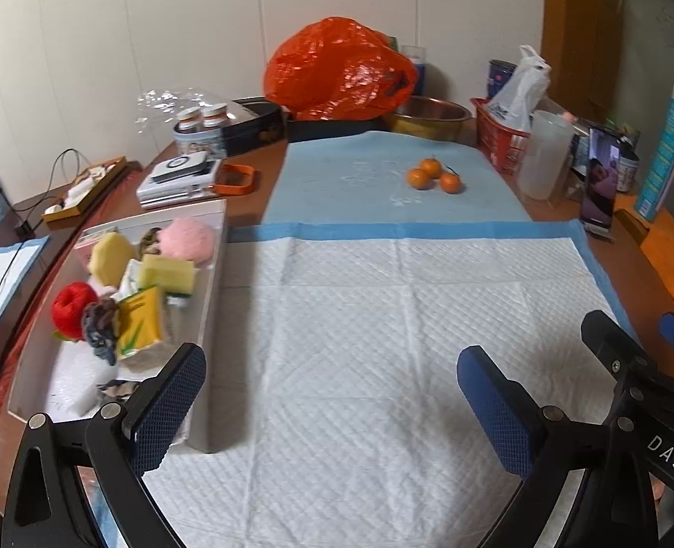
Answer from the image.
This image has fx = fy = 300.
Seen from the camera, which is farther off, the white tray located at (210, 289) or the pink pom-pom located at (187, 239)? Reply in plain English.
The pink pom-pom lies farther out.
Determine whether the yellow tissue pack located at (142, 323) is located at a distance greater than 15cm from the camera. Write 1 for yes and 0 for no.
1
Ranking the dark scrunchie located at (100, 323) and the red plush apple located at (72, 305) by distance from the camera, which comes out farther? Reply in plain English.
The red plush apple, I'd say.
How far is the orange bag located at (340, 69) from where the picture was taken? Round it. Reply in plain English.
Approximately 48cm.
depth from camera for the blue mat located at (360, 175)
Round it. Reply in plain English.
Estimated at 48cm.
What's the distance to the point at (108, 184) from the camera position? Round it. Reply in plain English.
Approximately 70cm.
